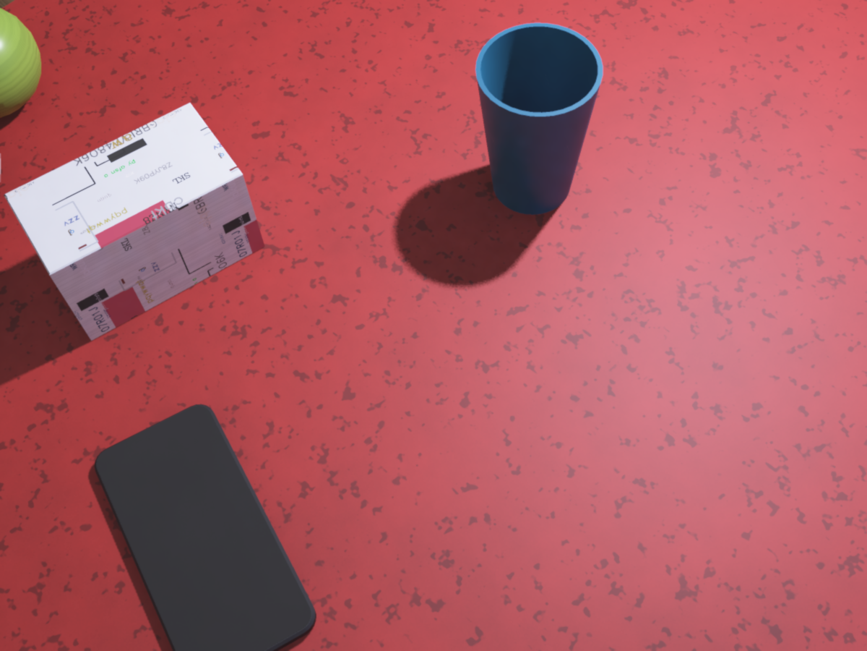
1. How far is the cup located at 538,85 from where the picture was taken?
27.0 inches
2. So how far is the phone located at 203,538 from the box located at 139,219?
7.5 inches
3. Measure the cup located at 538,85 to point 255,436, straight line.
11.3 inches
